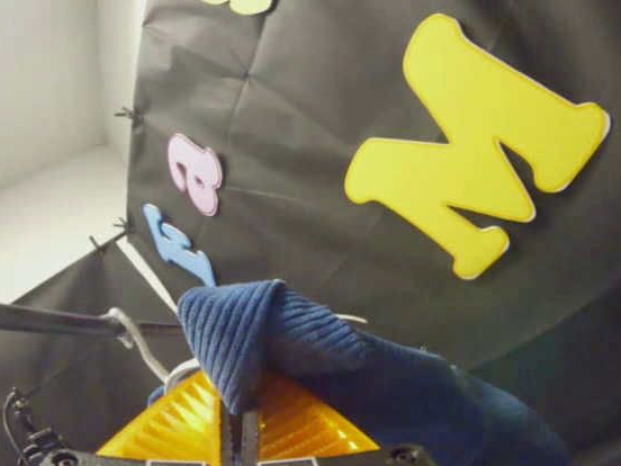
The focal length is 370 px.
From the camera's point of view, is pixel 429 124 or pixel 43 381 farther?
pixel 43 381

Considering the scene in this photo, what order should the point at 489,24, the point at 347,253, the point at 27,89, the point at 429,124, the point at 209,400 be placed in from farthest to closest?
the point at 27,89 → the point at 347,253 → the point at 429,124 → the point at 489,24 → the point at 209,400

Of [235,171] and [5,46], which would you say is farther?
[5,46]

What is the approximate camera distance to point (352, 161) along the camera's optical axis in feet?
1.943

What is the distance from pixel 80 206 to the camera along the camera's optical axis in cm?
190.0

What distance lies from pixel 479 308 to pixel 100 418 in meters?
1.322

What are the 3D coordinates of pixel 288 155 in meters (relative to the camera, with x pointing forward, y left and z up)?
(0.685, 0.039, 0.168)

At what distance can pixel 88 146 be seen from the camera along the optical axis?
6.990 ft

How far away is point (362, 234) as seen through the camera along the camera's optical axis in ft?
2.090

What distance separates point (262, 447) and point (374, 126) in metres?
0.541

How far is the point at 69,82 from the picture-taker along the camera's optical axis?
5.445 feet

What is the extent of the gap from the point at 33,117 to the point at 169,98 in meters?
1.515

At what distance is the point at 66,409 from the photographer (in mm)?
986

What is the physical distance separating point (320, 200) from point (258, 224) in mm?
202

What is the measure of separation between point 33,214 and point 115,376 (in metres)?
1.345

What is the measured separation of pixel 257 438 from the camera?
0.087 metres

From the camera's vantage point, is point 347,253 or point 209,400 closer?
point 209,400

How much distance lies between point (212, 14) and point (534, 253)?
2.664 ft

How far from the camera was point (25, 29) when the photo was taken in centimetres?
116.2

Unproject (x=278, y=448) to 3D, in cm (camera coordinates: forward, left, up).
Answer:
(8.5, 0.5, -6.9)

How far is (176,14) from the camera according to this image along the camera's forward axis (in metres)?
0.700

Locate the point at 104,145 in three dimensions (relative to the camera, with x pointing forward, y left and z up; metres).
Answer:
(2.246, 1.479, 0.724)

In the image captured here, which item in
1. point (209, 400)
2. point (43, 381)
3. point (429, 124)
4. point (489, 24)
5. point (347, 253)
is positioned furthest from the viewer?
point (43, 381)
